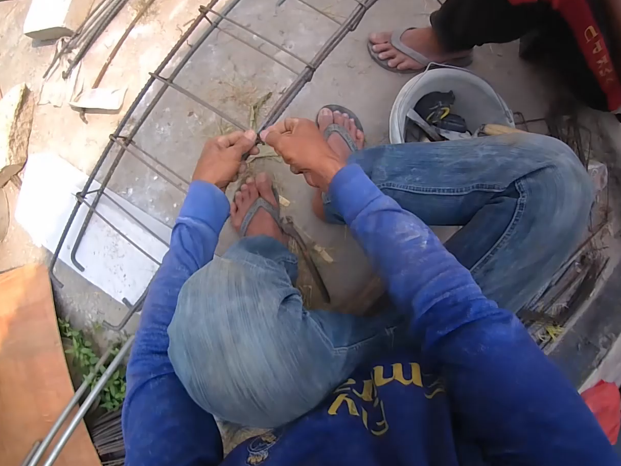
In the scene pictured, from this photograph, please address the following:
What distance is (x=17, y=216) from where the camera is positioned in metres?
0.545

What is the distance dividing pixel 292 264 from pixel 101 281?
44.8 cm

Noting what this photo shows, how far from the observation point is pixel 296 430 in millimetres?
248

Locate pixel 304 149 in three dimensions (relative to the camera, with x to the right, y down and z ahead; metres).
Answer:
(-0.008, -0.111, 0.410)

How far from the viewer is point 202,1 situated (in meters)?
0.564

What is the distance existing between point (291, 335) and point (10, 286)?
92.7 centimetres

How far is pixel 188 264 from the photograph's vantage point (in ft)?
1.251

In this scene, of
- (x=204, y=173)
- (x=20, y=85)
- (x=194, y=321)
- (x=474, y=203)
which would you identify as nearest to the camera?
(x=194, y=321)

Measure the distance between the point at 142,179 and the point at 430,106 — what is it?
64.5 centimetres

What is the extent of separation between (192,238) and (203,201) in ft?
0.177

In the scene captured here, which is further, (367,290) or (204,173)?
(367,290)

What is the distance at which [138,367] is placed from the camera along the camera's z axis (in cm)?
30.6

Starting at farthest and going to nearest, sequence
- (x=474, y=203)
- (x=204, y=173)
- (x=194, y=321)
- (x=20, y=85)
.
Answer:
(x=20, y=85) → (x=204, y=173) → (x=474, y=203) → (x=194, y=321)

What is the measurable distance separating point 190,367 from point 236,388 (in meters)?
0.041

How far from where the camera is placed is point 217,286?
24.6 centimetres

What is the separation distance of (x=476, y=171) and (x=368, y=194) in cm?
14.5

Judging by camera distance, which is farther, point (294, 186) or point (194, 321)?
point (294, 186)

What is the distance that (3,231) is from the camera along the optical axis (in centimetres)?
58.7

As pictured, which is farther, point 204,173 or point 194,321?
point 204,173

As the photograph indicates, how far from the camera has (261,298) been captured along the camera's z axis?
0.242 meters

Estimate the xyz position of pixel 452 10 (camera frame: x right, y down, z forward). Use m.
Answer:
(0.253, -0.372, 0.394)

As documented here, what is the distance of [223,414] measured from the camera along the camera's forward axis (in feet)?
0.679

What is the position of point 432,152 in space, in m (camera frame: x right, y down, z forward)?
(0.180, -0.116, 0.424)
